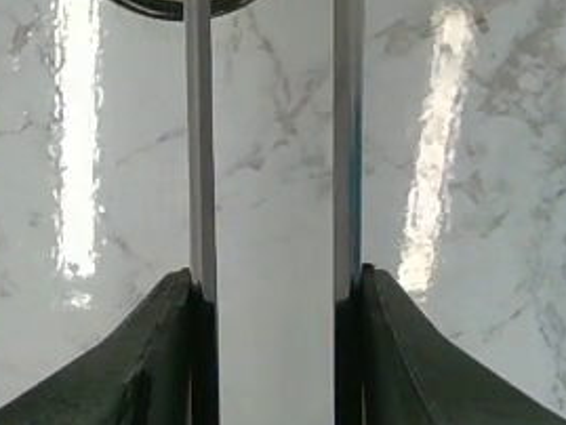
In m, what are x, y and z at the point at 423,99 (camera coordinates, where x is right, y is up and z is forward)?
(0.054, 0.043, 0.314)

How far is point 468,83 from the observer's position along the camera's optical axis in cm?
31.3

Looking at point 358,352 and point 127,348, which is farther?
point 358,352

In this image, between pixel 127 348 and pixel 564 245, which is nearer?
pixel 127 348

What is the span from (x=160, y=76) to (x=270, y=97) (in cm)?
4.1

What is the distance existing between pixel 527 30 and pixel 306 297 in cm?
13.7

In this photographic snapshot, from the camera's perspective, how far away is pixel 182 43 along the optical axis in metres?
0.297

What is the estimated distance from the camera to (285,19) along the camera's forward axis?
0.978 feet

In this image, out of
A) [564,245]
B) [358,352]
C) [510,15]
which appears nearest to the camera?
[358,352]

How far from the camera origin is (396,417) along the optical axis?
9.3 cm

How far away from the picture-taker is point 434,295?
346 millimetres

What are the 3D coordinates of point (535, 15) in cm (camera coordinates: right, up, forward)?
(9.5, 7.4, 30.6)

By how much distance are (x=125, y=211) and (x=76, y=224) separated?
0.064 feet

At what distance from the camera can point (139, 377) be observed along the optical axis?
0.310 ft

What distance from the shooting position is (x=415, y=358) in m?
0.100

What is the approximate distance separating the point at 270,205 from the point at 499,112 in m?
0.096

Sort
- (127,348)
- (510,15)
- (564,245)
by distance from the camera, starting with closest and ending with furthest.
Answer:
(127,348) → (510,15) → (564,245)

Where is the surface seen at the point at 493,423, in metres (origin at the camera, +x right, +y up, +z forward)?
(0.020, -0.020, 0.080)

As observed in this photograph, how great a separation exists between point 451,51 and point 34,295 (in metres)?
0.189

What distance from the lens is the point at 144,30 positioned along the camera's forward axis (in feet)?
0.969

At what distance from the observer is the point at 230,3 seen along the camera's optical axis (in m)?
0.276

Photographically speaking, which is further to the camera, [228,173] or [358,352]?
[228,173]

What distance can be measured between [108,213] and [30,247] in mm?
34
